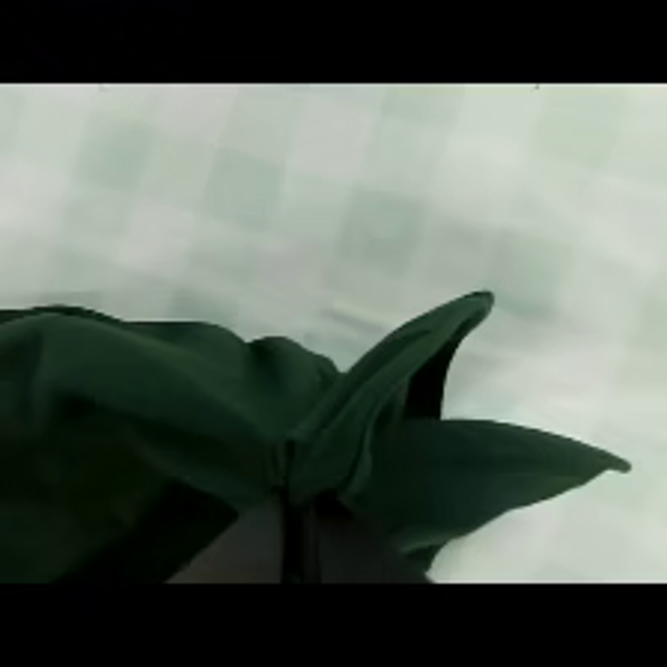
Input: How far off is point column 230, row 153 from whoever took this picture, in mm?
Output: 382
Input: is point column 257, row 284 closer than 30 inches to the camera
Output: Yes
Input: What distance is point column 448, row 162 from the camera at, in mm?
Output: 361
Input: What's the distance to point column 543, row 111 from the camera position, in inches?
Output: 13.8
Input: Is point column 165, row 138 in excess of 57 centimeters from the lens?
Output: No
